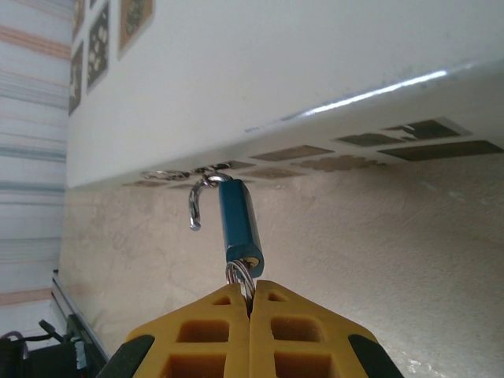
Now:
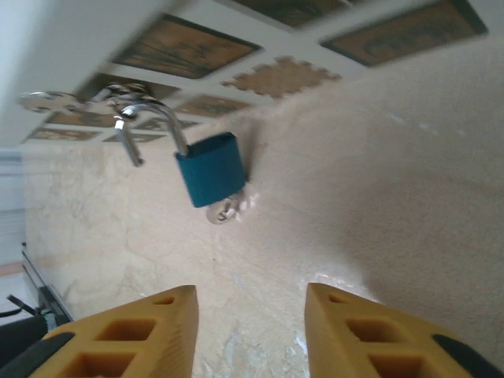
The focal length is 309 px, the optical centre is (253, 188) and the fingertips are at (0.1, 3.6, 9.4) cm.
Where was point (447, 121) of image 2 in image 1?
[472, 192]
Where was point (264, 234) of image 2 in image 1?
[310, 274]
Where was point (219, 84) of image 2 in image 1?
[288, 164]
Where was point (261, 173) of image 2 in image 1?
[309, 221]
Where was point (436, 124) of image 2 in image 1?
[463, 193]
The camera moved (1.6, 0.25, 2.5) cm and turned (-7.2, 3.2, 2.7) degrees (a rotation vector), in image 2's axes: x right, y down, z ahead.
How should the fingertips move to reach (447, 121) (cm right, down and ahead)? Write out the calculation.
Match in image 1: (472, 192)
Lens distortion: small
With the camera's turn undone = (472, 192) rotated by (7.2, -3.2, -2.7) degrees = (448, 144)
Disparity in y = 144 - 121 = 23 px
Pixels from centre = 144 - 188 = -44 px
Depth = (focal length * move down - pixels from centre * move ahead) / disparity = (309 * 0.25 - (-44) * 2.5) / 23 = (77.25 - (-110)) / 23 = 187.25 / 23 = 8.1 cm
Right of the camera = (x - centre x) * depth / focal length = (447 - 253) * 8.1 / 309 = 5.1 cm
Down from the camera = (y - centre y) * depth / focal length = (121 - 188) * 8.1 / 309 = -1.8 cm
From the fingertips = (right, down, depth) - fingertips = (5.1, -1.8, 8.1) - (0.1, 3.6, 9.4) = (5.0, -5.4, -1.3) cm
Would closing now pinch that exact spot? no
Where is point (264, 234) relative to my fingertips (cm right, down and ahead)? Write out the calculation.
Match in image 1: (310, 274)
Lens distortion: small
With the camera's turn undone = (310, 274) rotated by (7.2, -3.2, -2.7) degrees = (294, 231)
Disparity in x = 294 - 264 = 30 px
Pixels from centre = 294 - 253 = 41 px
Depth = (focal length * move right - pixels from centre * move ahead) / disparity = (309 * 1.6 - 41 * 2.5) / 30 = (494.4 - 102.5) / 30 = 391.9 / 30 = 13.1 cm
Right of the camera = (x - centre x) * depth / focal length = (264 - 253) * 13.1 / 309 = 0.5 cm
Down from the camera = (y - centre y) * depth / focal length = (234 - 188) * 13.1 / 309 = 2.0 cm
From the fingertips = (right, down, depth) - fingertips = (0.5, 2.0, 13.1) - (0.1, 3.6, 9.4) = (0.4, -1.6, 3.7) cm
Would closing now pinch that exact spot? no
